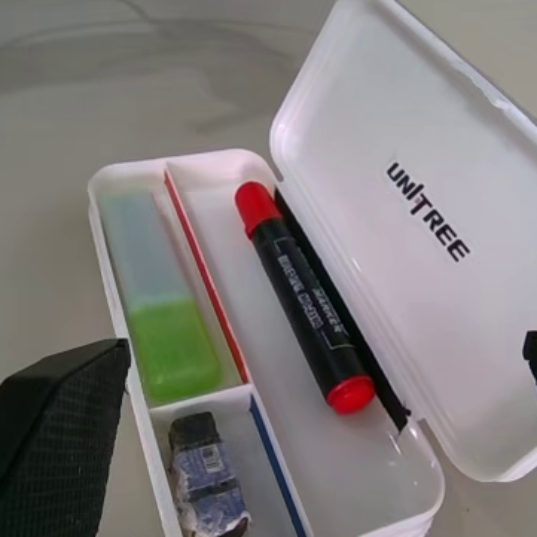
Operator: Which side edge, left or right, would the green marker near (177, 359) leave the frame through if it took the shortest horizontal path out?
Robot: left
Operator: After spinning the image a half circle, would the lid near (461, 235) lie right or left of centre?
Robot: left
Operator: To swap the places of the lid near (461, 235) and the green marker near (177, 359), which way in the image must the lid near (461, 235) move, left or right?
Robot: left
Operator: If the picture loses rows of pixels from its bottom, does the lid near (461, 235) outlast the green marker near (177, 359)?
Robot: yes
